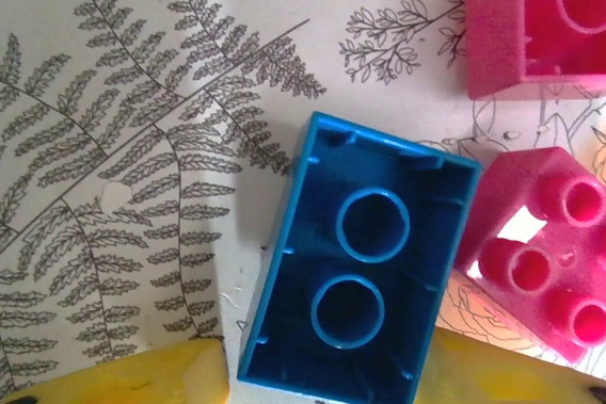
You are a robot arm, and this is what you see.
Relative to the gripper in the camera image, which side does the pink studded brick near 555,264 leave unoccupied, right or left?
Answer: left
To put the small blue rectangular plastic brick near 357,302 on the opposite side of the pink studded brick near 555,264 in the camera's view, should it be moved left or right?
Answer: right
